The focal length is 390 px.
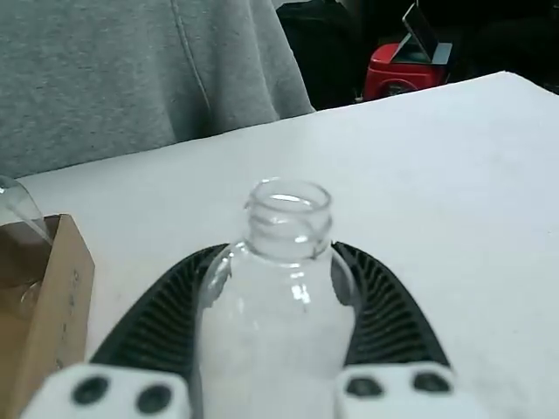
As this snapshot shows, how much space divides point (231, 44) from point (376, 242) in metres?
0.30

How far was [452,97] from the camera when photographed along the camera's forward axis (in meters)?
0.51

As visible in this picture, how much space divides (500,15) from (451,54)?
307mm

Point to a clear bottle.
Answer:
(281,306)

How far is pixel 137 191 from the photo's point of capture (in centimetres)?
38.3

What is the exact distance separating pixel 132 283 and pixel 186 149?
20.6 centimetres

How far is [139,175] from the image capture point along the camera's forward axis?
407 mm

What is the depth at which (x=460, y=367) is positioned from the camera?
21.5cm

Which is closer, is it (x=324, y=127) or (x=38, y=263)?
(x=38, y=263)

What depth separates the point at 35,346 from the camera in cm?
18.1

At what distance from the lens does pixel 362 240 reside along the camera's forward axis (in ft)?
0.99

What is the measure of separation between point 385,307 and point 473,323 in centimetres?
16.7

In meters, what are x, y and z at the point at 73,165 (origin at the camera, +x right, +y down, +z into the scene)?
(-0.236, -0.049, 0.438)

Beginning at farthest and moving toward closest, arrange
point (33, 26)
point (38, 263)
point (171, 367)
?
point (33, 26), point (38, 263), point (171, 367)

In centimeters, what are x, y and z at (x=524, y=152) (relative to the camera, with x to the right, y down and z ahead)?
(23.5, -5.7, 39.1)

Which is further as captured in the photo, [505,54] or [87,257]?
[505,54]

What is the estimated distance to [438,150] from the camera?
0.41 meters

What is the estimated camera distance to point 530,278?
262 millimetres
